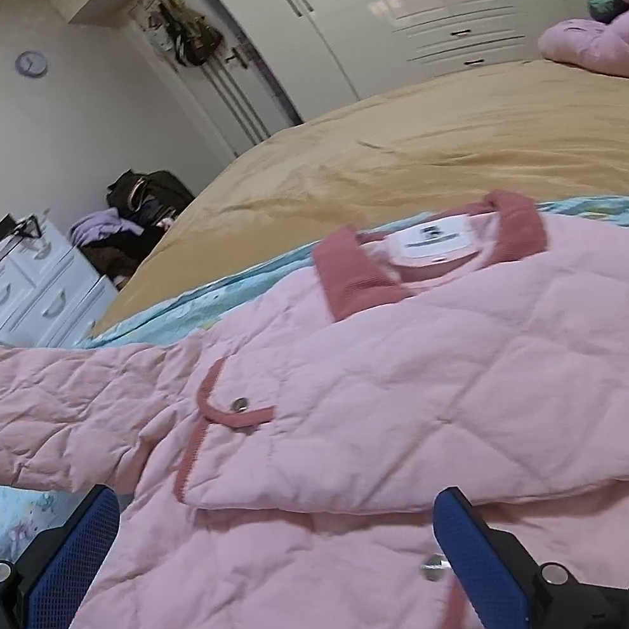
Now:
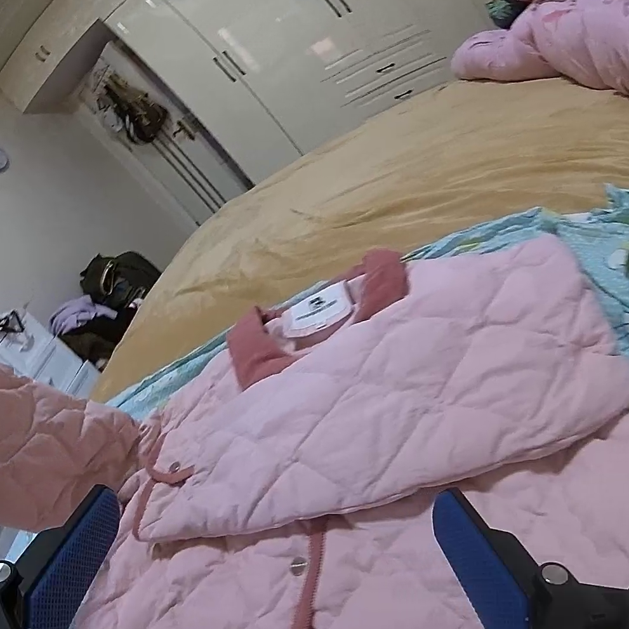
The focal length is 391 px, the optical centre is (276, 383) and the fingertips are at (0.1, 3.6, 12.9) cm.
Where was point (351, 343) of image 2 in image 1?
[509, 283]
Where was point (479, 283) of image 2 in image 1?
out of view
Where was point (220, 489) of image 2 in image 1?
[325, 447]
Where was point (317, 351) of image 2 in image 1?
[453, 285]
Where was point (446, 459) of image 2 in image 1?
out of view
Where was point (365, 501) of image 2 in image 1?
[552, 490]
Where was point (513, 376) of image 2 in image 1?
out of view
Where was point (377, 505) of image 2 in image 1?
[561, 497]
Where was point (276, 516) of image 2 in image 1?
[418, 496]
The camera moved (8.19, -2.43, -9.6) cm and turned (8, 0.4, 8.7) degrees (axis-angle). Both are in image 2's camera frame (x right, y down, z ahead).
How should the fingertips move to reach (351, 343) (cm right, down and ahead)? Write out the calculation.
Same point in image 1: (509, 283)
Lens distortion: too large to triangulate
Depth by eye ≈ 31.4 cm
Right of the camera = (x - centre x) * depth / focal length = (351 - 276) * 31.4 / 391 = 6.0 cm
Down from the camera = (y - centre y) * depth / focal length = (343 - 383) * 31.4 / 391 = -3.2 cm
Offset = (right, down, depth) - fingertips = (6.0, -3.2, 31.4) - (0.1, 3.6, 12.9) = (5.9, -6.8, 18.5) cm
Would the fingertips close on that exact spot? no
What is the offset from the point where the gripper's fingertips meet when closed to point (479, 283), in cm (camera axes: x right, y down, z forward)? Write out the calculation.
Same point in image 1: out of view, so can't triangulate
Depth by eye ≈ 27.9 cm
Right of the camera ≈ 16.4 cm
Down from the camera ≈ -8.1 cm
Offset = (right, down, depth) - fingertips = (16.4, -8.1, 27.9) - (0.1, 3.6, 12.9) = (16.3, -11.7, 15.0) cm
Would the fingertips close on that exact spot? no
